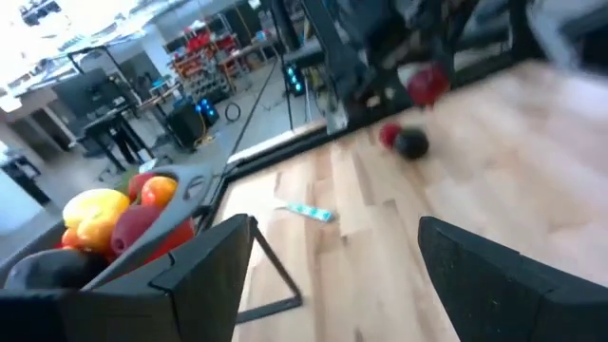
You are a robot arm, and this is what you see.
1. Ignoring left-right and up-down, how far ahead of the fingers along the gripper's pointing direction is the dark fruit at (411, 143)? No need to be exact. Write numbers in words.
Three hundred eighty-six millimetres.
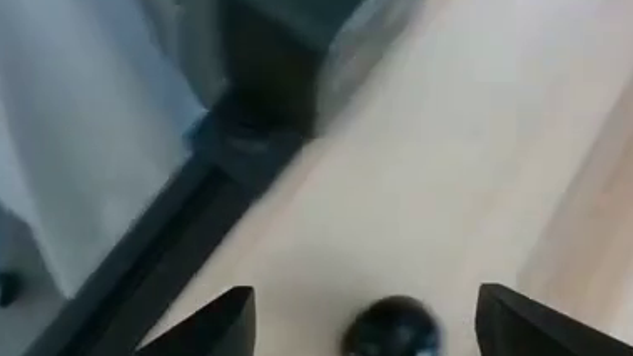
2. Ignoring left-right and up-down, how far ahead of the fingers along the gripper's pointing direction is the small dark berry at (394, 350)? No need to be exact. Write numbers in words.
Eighteen millimetres.
